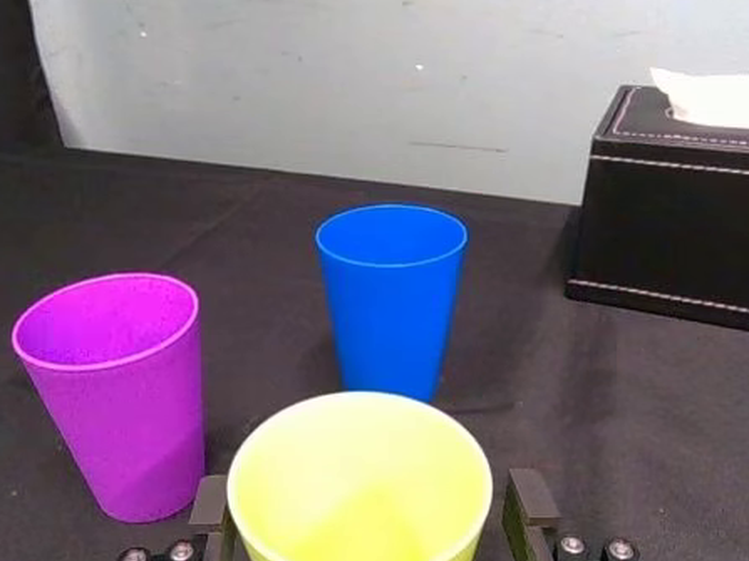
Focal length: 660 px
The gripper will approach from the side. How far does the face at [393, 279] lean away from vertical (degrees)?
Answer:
4
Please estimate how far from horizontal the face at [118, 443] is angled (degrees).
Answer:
82
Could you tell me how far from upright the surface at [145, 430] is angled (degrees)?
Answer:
8
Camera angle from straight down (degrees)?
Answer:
62
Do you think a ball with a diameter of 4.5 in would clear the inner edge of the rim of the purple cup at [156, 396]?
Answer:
No.
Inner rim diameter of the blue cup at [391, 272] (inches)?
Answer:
2.4
